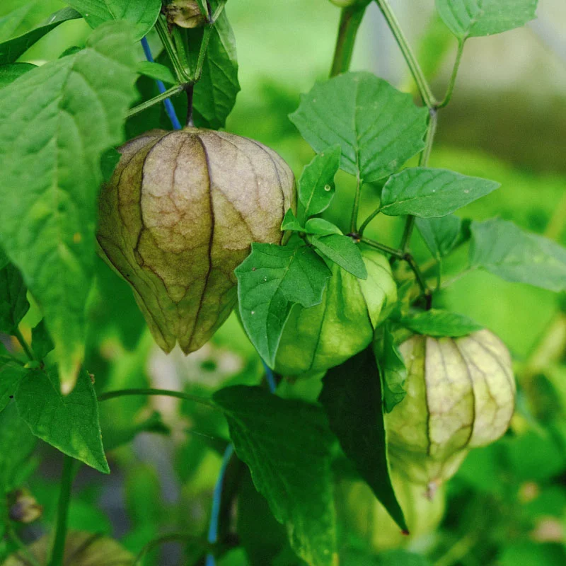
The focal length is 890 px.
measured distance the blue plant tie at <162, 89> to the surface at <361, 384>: 9 cm.
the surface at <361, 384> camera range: 22 cm.
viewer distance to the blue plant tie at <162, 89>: 24 cm.
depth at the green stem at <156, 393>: 25 cm.
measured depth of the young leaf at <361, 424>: 22 cm.
